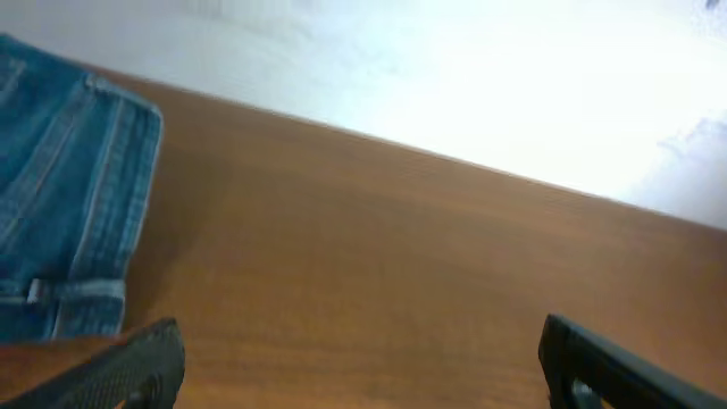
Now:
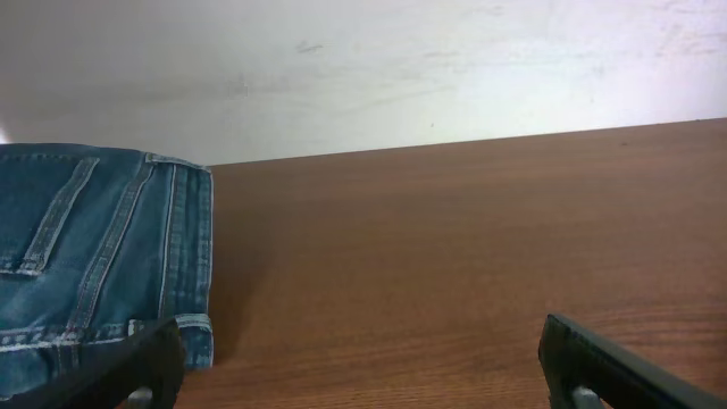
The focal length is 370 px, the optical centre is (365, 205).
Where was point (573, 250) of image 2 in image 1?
[479, 298]
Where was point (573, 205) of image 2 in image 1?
[492, 252]
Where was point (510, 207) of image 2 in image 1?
[441, 238]
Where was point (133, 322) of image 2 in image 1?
[37, 281]
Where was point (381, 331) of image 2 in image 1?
[294, 334]
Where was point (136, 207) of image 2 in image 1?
[67, 144]
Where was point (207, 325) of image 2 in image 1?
[121, 294]
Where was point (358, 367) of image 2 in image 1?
[264, 367]
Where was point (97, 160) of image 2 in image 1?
[22, 66]
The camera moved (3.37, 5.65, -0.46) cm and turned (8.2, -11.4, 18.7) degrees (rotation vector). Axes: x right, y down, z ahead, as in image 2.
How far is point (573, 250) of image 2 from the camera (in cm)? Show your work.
In image 1: (479, 298)
Lens distortion: small
Without the rotation = (479, 298) rotated by (-8.2, 11.4, -18.7) degrees = (610, 307)
Shift in y = 307 - 250 = 57 px
Pixels from centre = 307 - 205 = 102 px
Depth = (focal length · move down - pixels from centre · move ahead) / shift = (370 · 5.65 - 102 · (-0.46)) / 57 = (2090.5 - (-46.92)) / 57 = 2137.42 / 57 = 37.5 cm
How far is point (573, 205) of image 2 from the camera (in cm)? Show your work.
In image 1: (492, 252)
Lens distortion: small
Without the rotation = (492, 252) rotated by (-8.2, 11.4, -18.7) degrees = (603, 252)
Shift in y = 252 - 205 = 47 px
Pixels from centre = 252 - 205 = 47 px
Depth = (focal length · move down - pixels from centre · move ahead) / shift = (370 · 5.65 - 47 · (-0.46)) / 47 = (2090.5 - (-21.62)) / 47 = 2112.12 / 47 = 44.9 cm
